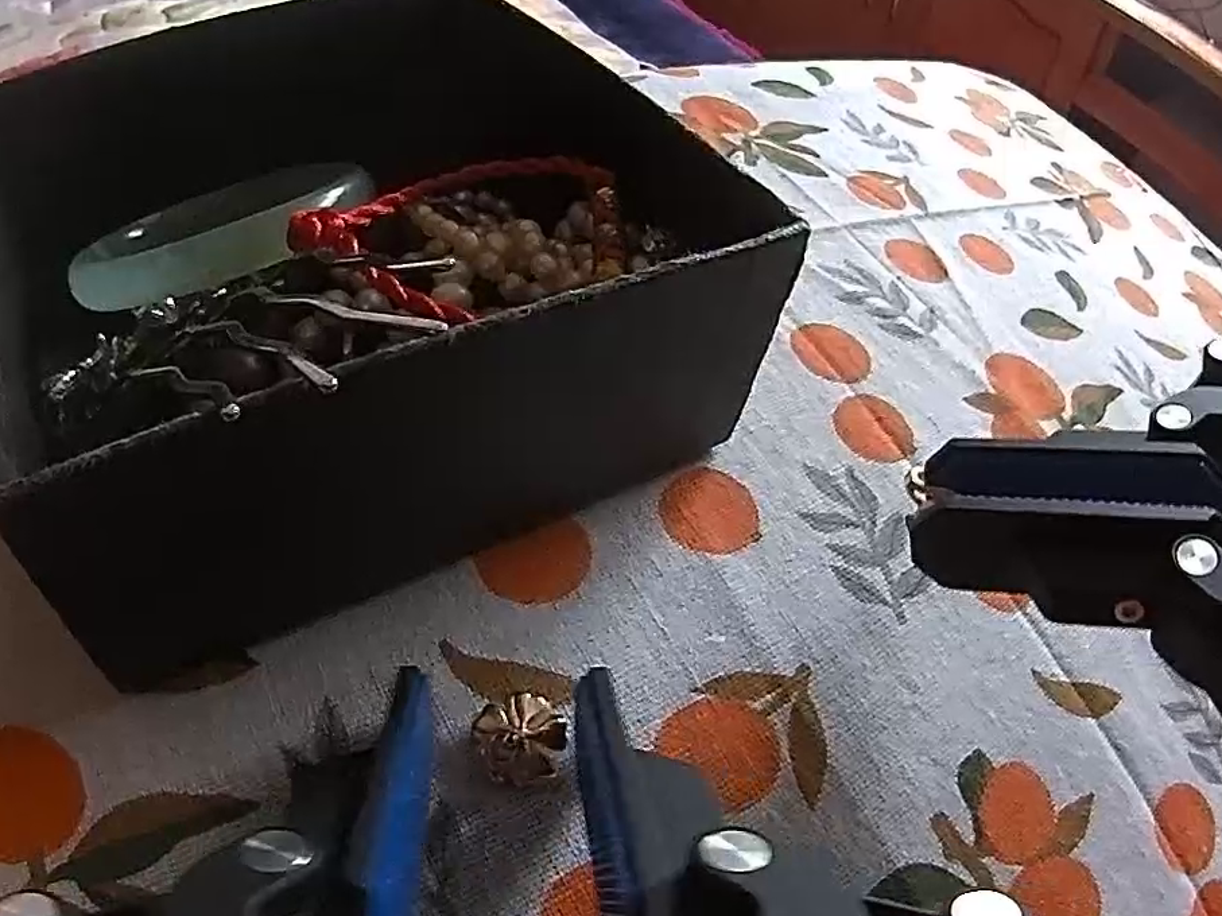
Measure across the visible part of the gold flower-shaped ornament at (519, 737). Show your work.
Physical size ≈ 1.5 cm
Edges: (519, 691), (519, 786)
Size in the image = 786 - 691 = 95 px
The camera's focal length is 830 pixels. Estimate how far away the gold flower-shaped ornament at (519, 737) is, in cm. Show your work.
Depth = focal length · physical size / size in the image = 830 · 1.5 / 95 = 13.1 cm
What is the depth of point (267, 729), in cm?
12.7
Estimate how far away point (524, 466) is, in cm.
13.3
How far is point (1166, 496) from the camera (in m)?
0.106
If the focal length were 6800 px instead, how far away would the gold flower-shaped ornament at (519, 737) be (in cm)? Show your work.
Depth = focal length · physical size / size in the image = 6800 · 1.5 / 95 = 107.4 cm
